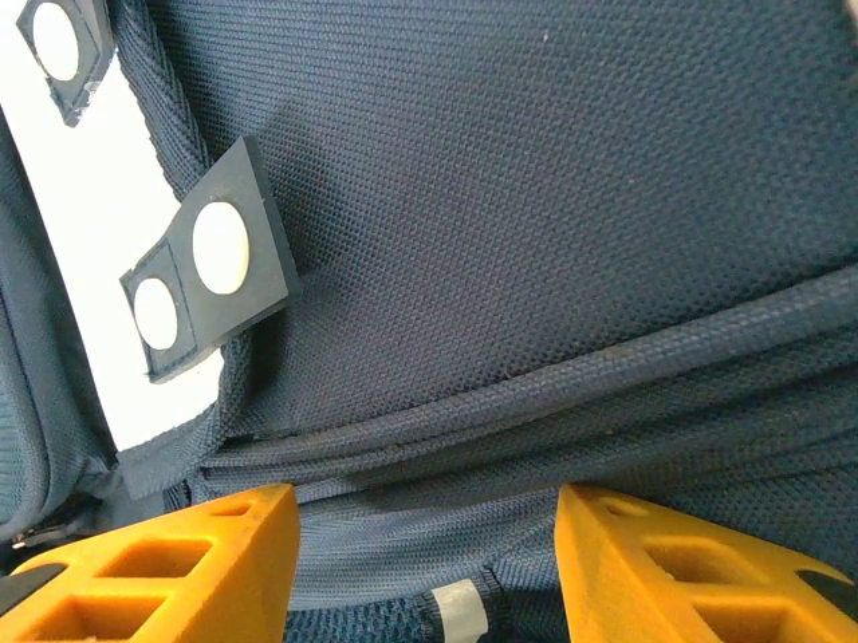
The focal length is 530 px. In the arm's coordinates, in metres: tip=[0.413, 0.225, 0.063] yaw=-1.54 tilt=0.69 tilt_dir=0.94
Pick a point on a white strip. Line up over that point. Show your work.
White strip: at (460, 603)
Going straight down, the gripper lands at: (432, 506)
Offset right in the picture ≈ 0.003 m
Offset up in the picture ≈ -0.019 m
Picture right, in the arm's axes = (cos(yaw), sin(yaw)) = (cos(-1.54), sin(-1.54)) = (0.031, -1.000)
Picture up, in the arm's axes = (-sin(yaw), cos(yaw)) = (1.000, 0.031)
Move = offset right * picture right + offset up * picture up = 0.003 * (0.031, -1.000) + (-0.019) * (1.000, 0.031) = (-0.019, -0.004) m
New position = tip + move = (0.413, 0.225) + (-0.019, -0.004) = (0.394, 0.221) m
Distance to move = sqrt((-0.019)^2 + (-0.004)^2) = 0.019 m
Lined up to begin with (within 0.02 m)? 0.019 < 0.02, so yes
